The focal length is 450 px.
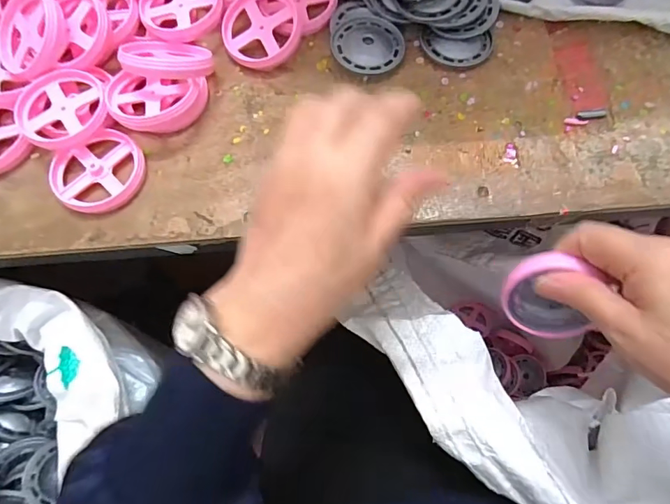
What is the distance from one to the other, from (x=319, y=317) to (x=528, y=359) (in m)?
0.578

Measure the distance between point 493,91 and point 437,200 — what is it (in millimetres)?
103

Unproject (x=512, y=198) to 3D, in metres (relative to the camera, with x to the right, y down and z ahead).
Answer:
(0.126, -0.037, 0.310)

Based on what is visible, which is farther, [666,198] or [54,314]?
[54,314]

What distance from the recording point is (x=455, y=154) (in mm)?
326

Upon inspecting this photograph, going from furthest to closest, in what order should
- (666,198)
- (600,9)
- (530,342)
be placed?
(530,342) > (600,9) > (666,198)

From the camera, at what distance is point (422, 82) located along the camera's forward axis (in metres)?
0.354

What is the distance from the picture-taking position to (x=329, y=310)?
217mm

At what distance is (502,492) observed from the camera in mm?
303

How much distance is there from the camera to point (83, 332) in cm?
36.1

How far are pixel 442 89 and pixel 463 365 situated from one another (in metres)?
0.215

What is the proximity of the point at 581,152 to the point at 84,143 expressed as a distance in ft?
1.198

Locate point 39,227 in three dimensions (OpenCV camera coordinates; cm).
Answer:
(-20.8, -1.7, 33.9)

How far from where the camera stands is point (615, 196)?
0.983 feet

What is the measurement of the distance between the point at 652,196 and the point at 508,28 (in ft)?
0.577

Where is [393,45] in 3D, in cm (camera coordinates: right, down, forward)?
(4.8, -16.3, 35.8)

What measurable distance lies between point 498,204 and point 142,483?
0.266 meters

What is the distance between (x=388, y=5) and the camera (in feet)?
1.205

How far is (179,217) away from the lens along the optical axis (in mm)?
332

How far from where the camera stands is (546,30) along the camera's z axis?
35.9 centimetres

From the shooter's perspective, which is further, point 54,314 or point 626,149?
point 54,314

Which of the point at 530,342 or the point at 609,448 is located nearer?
the point at 609,448

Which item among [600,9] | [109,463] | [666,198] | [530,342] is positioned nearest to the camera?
[109,463]
